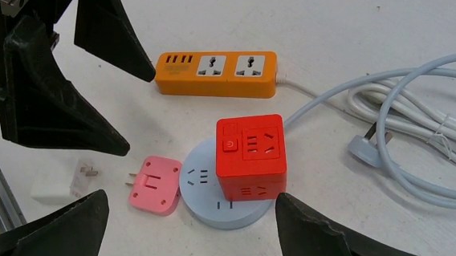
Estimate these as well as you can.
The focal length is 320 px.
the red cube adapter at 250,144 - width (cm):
5.7
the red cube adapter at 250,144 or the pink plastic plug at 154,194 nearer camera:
red cube adapter
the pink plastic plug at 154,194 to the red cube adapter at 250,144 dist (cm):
13.4
